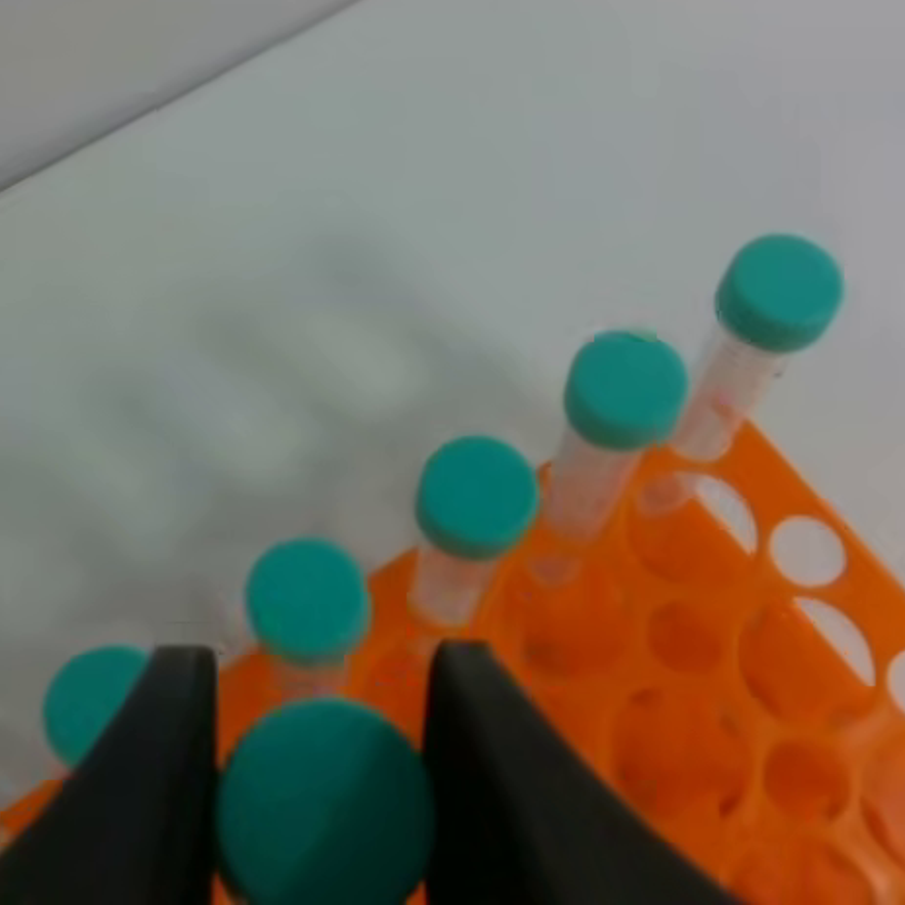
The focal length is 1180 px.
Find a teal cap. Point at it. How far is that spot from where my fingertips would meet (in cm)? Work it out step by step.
Where the fingertips would meet: at (324, 730), depth ≈ 12.4 cm
Teal cap: at (323, 798), depth ≈ 10.3 cm
Ahead = object depth − fingertip depth = 10.3 − 12.4 = -2.1 cm
Right of the fingertips ≈ -0.1 cm
Down from the fingertips ≈ 0.1 cm
Straight-line distance = √(ahead² + right² + down²) = √((-2.1)² + (-0.1)² + 0.1²) = 2.1 cm
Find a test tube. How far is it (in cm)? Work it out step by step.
Pixel: (479, 485)
Edges: (416, 500), (501, 553)
Span in pixels = √((501 − 416)² + (553 − 500)²) = 100 px
Physical span ≈ 1.8 cm
Distance = focal length × physical span ÷ span in pixels = 1180 × 1.8 ÷ 100 = 21.2 cm
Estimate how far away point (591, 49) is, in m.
0.43
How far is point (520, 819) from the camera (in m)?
0.09
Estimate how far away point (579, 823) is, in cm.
8.7
